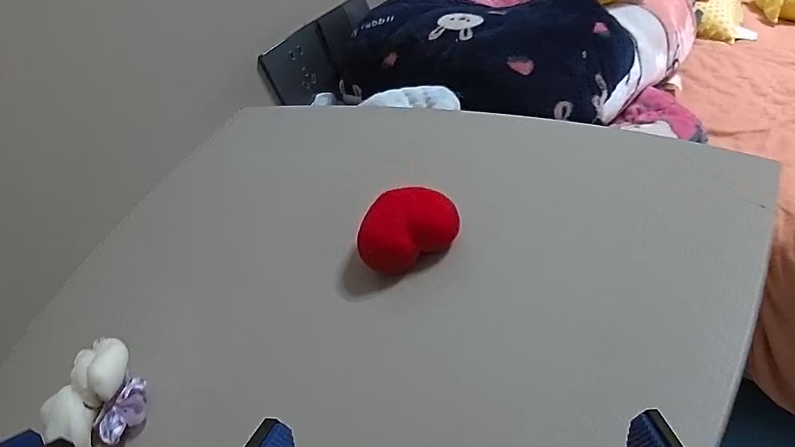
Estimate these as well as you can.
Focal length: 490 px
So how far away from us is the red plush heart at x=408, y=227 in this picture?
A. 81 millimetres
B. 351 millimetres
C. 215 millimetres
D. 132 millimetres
C
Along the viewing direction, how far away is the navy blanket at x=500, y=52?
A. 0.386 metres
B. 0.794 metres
A
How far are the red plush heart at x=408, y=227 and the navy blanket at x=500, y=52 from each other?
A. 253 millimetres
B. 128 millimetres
A
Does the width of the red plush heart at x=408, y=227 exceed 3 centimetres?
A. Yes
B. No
A
